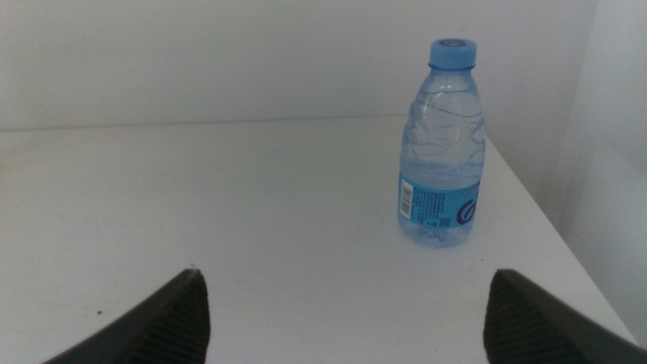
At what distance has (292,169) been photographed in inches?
20.65

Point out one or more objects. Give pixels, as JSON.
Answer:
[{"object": "water bottle", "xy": [443, 151]}]

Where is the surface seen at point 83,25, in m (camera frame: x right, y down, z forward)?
(-0.284, -0.193, 0.558)

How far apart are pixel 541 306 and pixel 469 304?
0.261 metres

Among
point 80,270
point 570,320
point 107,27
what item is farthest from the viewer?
point 107,27

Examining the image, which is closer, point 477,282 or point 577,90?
point 477,282

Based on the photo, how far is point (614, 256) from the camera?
0.539m

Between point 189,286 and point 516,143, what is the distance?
2.142ft

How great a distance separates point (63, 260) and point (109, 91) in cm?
28.8

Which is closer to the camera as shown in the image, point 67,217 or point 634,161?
point 67,217

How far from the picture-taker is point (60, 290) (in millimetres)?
361

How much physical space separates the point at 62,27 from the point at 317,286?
1.506 ft

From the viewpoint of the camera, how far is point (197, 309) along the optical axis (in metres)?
0.109

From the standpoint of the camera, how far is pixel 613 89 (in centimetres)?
53.3

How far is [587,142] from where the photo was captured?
23.25 inches

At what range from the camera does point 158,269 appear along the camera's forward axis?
0.381 meters

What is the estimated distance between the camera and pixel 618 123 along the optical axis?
0.525m

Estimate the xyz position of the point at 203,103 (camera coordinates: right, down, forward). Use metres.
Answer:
(-0.153, -0.109, 0.618)
